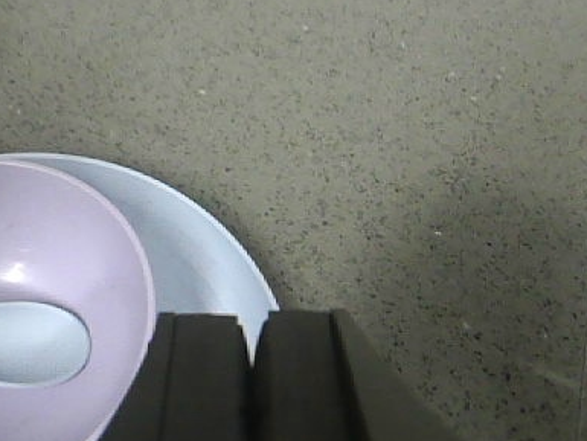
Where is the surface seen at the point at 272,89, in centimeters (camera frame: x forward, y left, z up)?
(42.3, 1.2, 7.4)

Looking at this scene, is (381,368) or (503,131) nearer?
(381,368)

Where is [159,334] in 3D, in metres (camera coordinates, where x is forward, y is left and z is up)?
(0.104, 0.018, -0.016)

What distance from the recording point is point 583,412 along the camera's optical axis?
1.143 ft

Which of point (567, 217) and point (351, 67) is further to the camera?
point (351, 67)

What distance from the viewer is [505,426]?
1.114 ft

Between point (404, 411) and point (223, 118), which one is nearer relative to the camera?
point (404, 411)

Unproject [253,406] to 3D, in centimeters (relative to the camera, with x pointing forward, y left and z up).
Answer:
(9.2, 0.5, -2.2)

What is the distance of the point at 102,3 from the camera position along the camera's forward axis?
440 millimetres

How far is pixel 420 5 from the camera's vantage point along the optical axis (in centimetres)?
47.7

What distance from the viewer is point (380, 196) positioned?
39.4 cm

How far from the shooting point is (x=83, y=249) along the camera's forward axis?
0.312 metres

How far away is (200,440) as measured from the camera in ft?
0.273

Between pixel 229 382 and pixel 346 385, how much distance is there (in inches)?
0.57

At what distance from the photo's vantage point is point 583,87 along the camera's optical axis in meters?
0.457

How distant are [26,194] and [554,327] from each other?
24.7 cm

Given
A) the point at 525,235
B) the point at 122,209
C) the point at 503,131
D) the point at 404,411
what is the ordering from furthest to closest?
the point at 503,131 → the point at 525,235 → the point at 122,209 → the point at 404,411

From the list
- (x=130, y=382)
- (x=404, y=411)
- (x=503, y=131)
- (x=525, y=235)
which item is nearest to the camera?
(x=404, y=411)

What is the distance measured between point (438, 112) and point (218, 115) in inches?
4.93

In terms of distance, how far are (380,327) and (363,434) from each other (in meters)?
0.274

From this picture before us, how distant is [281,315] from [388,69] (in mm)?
350

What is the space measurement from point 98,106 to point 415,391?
216 mm

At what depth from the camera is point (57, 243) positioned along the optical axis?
0.315 metres
